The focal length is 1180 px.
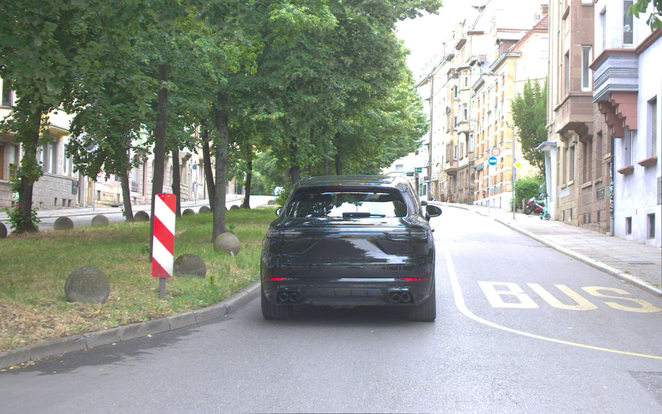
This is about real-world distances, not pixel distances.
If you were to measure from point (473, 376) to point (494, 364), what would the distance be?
0.83 metres

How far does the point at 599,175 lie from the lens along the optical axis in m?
43.7

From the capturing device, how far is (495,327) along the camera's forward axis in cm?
1314

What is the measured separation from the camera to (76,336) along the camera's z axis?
11.1 meters

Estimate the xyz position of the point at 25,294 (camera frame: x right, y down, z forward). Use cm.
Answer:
(-330, 99, 1286)

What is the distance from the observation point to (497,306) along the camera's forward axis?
1529 cm

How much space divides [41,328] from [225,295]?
152 inches

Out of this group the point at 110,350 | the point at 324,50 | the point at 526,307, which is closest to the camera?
the point at 110,350

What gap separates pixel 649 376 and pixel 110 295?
573cm

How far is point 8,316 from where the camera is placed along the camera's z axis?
36.8 feet

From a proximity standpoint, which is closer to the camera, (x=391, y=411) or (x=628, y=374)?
(x=391, y=411)

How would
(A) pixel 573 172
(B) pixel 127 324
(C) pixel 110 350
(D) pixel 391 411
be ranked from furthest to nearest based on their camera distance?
(A) pixel 573 172 → (B) pixel 127 324 → (C) pixel 110 350 → (D) pixel 391 411

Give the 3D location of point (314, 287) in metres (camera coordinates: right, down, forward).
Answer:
(-0.15, 0.87, 12.20)

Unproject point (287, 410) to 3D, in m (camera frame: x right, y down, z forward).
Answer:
(-0.28, 1.42, 8.15)

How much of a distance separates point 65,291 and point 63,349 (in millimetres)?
3147

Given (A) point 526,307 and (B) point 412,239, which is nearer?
(B) point 412,239

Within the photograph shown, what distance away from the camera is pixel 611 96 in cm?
3516

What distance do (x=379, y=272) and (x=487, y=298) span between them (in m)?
4.44

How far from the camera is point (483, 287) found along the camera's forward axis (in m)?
18.1

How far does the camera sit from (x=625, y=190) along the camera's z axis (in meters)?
37.4

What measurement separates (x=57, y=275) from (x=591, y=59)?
30.8m

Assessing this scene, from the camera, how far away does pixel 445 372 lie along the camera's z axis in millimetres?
9957

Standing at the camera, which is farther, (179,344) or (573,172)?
(573,172)
